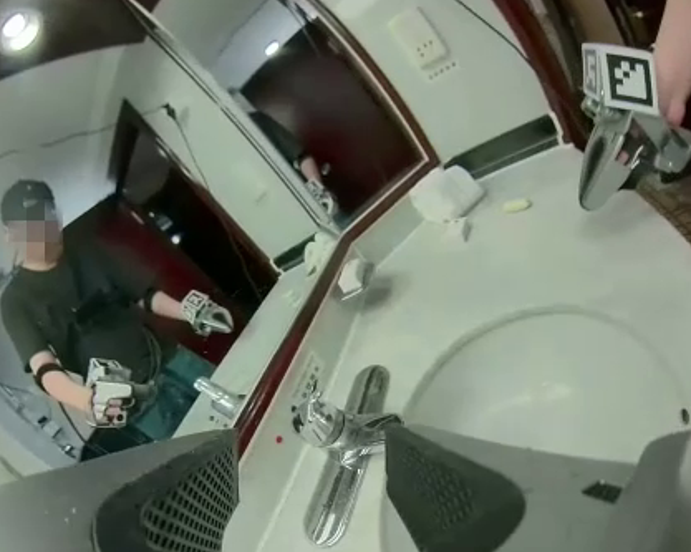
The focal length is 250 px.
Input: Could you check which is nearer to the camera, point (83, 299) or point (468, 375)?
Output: point (468, 375)
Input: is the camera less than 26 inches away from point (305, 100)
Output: No
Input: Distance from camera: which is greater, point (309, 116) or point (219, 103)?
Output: point (309, 116)
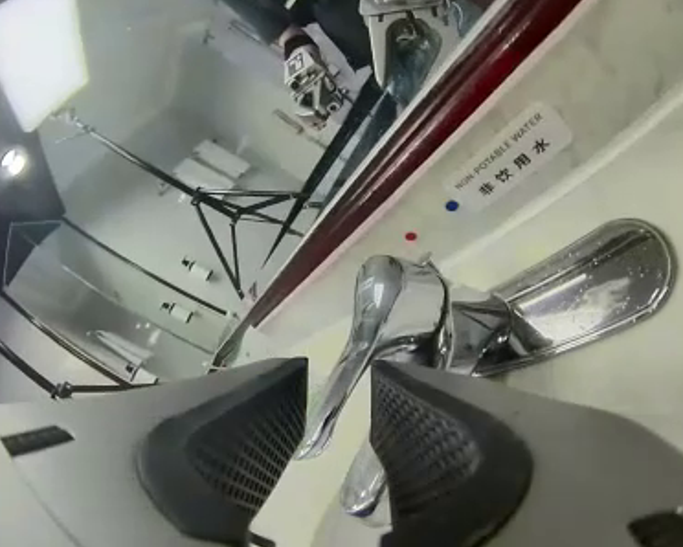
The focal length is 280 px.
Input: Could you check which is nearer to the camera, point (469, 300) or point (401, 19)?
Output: point (469, 300)
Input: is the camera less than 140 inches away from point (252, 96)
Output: Yes
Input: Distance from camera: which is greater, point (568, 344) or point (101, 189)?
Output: point (101, 189)
